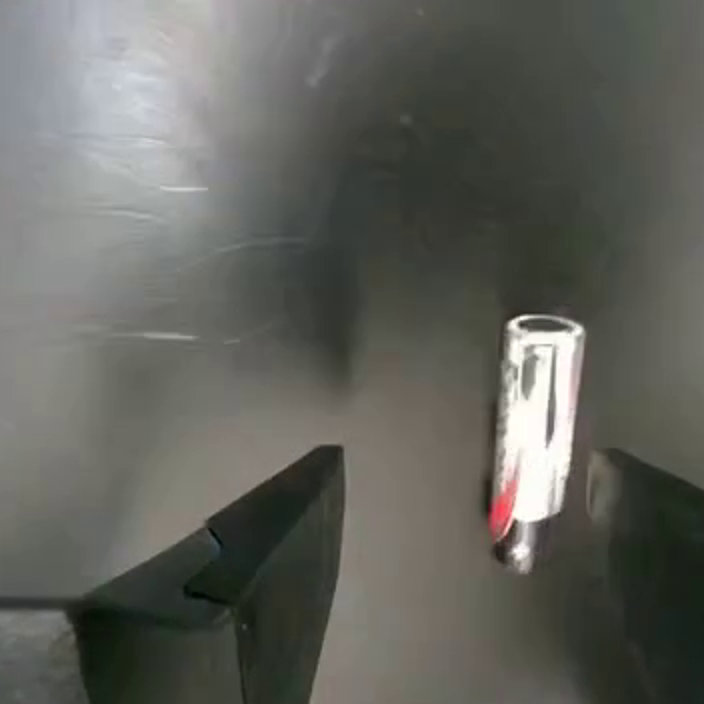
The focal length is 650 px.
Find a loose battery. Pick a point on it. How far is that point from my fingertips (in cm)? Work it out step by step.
Where the fingertips would meet: at (466, 481), depth: about 11.0 cm
Loose battery: at (533, 435), depth: about 13.1 cm
Ahead = object depth - fingertip depth = 13.1 - 11.0 = 2.1 cm
Right of the fingertips: about 1.6 cm
Down from the fingertips: about -0.5 cm
Total distance = sqrt(ahead^2 + right^2 + down^2) = sqrt(2.1^2 + 1.6^2 + (-0.5)^2) = 2.7 cm
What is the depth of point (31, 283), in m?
0.12
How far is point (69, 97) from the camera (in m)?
0.11
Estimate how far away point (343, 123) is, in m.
0.12
